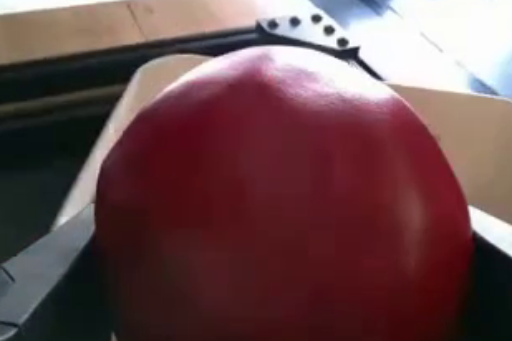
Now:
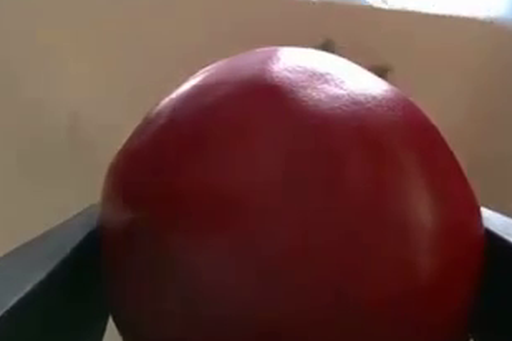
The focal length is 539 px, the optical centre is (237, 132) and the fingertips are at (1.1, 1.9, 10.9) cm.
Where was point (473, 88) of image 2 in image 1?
[496, 153]
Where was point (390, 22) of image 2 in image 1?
[433, 100]
